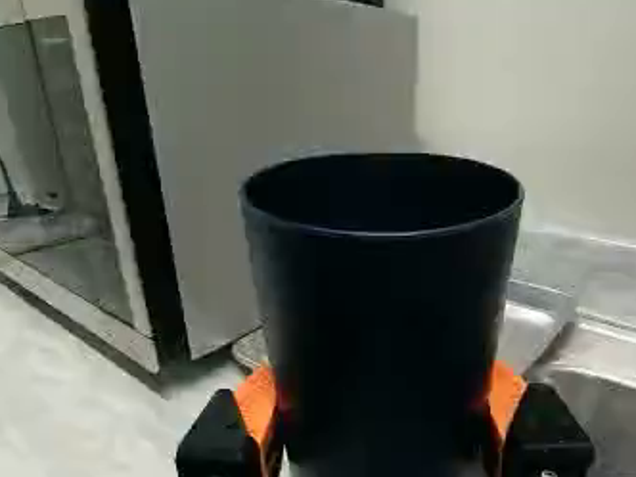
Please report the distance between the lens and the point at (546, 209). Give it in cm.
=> Maybe 54.7 centimeters.
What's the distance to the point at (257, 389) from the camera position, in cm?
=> Its depth is about 15.9 centimeters.
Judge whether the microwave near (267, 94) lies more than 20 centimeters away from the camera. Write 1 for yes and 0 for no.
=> 1
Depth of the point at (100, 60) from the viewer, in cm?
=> 31.4 centimeters, roughly.
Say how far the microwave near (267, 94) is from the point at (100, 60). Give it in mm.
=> It's about 131 millimeters.
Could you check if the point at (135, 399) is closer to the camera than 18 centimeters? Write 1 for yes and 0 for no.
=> 0
